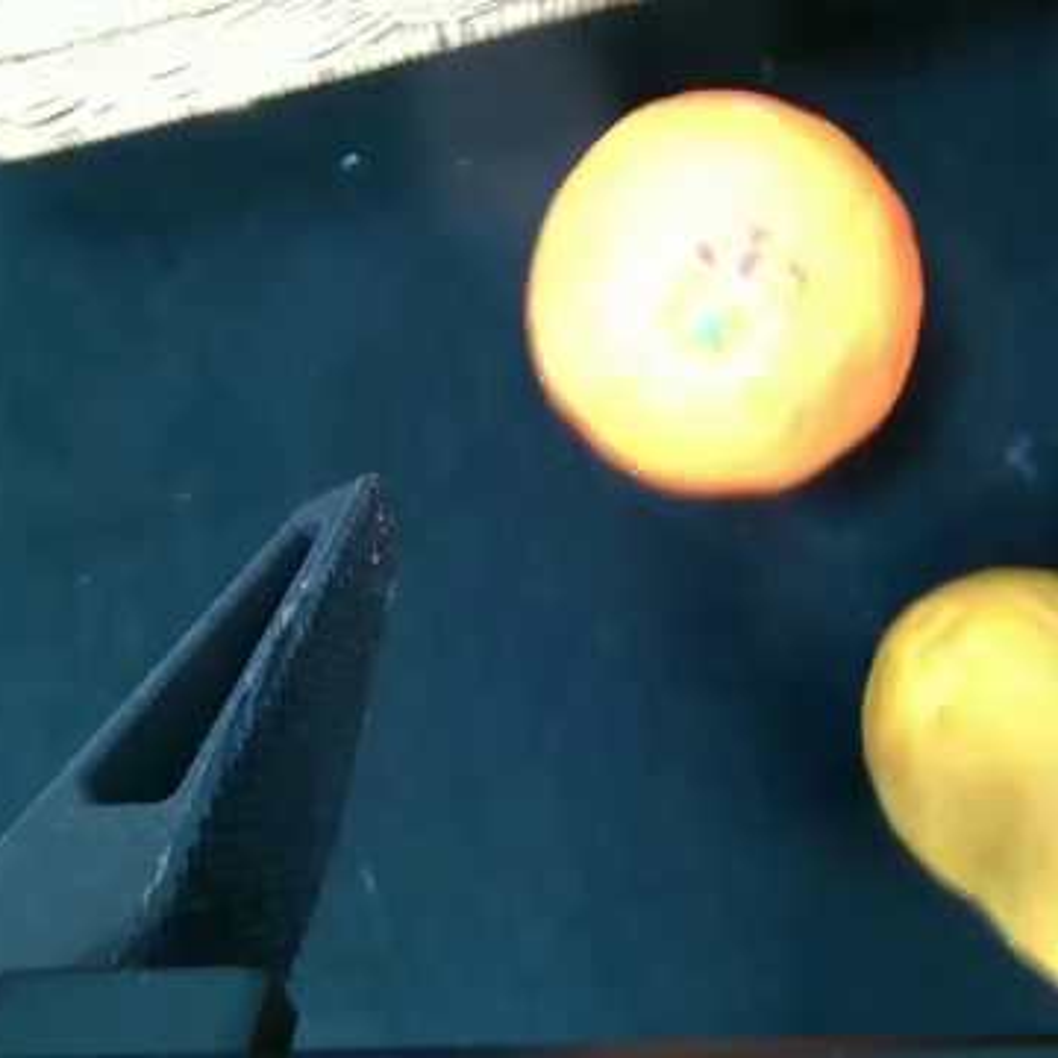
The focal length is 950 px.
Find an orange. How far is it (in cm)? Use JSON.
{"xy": [727, 254], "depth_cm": 14.7}
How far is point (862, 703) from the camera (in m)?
0.240
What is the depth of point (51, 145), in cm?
20.8
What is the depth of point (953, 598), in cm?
20.6
